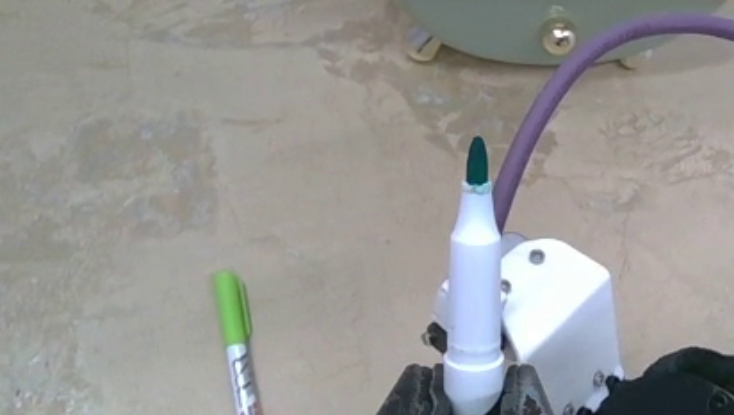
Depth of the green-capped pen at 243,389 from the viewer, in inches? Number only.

15.9

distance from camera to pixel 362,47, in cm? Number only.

52.4

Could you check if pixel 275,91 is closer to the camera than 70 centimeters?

yes

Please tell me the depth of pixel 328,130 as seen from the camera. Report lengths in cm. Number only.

49.1

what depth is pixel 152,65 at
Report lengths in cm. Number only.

50.4

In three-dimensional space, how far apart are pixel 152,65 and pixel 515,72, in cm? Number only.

23.0

